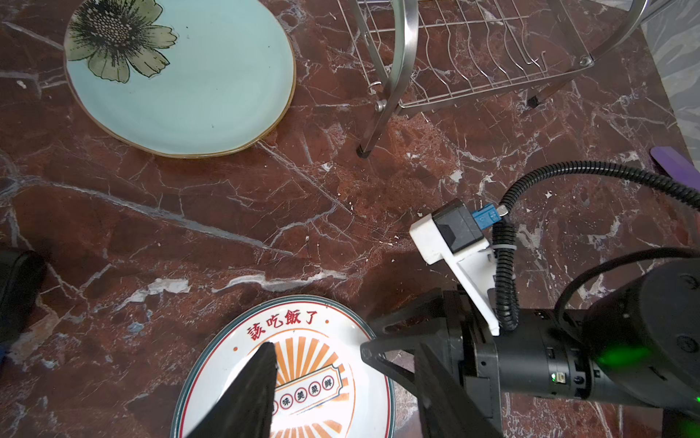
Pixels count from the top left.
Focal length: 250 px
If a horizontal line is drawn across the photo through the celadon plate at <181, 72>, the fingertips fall below it.
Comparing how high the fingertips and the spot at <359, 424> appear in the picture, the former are higher.
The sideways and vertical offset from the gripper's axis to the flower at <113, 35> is 22.6 cm left and 12.9 cm up.
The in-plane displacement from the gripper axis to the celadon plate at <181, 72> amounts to 17.0 cm left and 10.0 cm up.
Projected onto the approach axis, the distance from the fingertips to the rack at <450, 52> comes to 37.7 cm.
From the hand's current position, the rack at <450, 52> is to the right.
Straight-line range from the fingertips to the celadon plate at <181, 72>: 30.3 cm.
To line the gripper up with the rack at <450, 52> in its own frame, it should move 16.1 cm right and 13.1 cm up.
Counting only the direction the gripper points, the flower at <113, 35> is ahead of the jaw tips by 22.9 cm.
